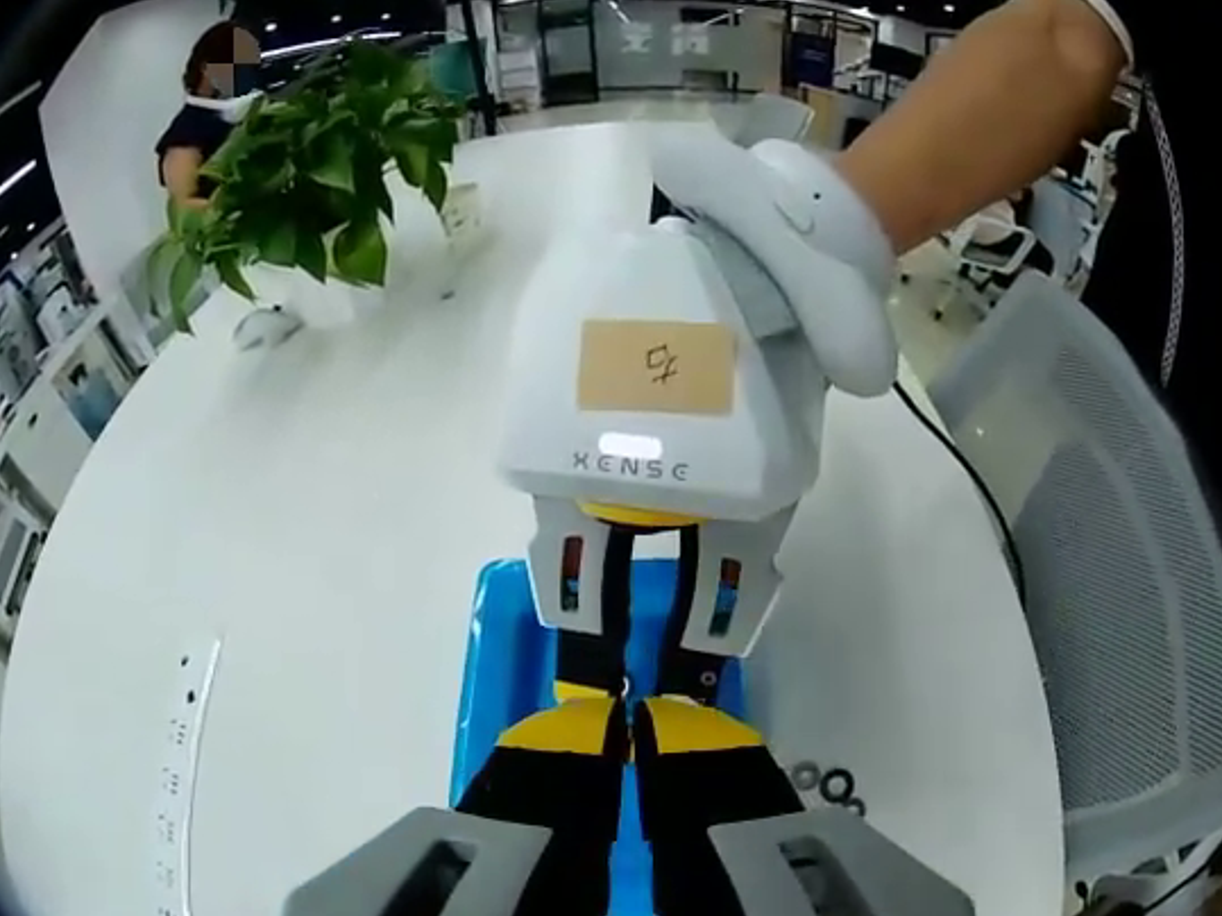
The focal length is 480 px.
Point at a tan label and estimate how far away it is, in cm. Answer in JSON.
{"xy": [640, 366], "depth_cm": 7.9}
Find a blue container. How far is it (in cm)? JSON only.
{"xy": [508, 649], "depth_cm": 23.5}
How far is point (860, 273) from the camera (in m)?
0.072
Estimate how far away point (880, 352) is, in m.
0.076
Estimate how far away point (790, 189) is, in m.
0.067
